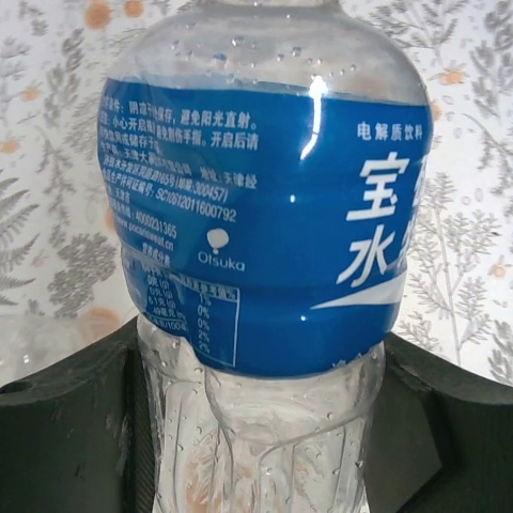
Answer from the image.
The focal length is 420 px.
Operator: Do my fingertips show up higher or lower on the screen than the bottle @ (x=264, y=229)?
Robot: lower
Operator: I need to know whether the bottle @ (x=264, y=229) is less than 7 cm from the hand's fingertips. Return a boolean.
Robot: false
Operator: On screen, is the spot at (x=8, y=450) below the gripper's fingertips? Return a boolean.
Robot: true
